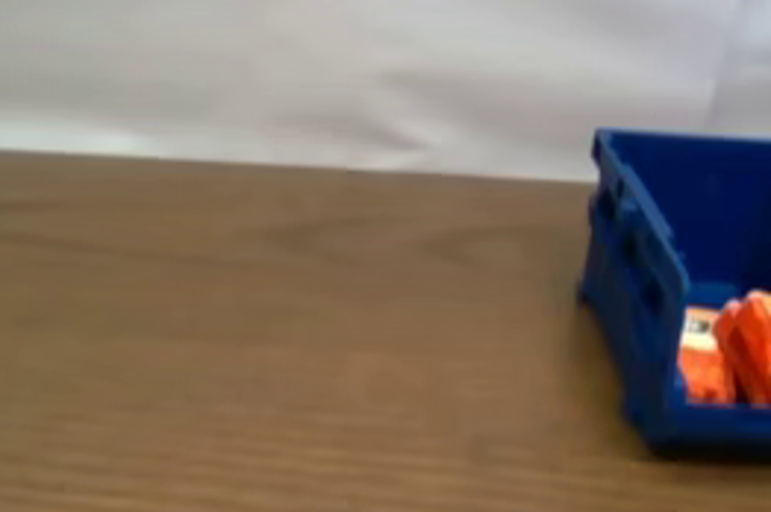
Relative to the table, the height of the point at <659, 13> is 10.9 cm.
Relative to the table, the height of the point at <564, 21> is 10.2 cm.
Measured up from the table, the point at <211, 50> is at 7.1 cm.
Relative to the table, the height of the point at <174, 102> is 3.8 cm.
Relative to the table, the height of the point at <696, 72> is 7.7 cm.
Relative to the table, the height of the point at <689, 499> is 0.0 cm.
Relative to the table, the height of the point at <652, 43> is 9.2 cm.
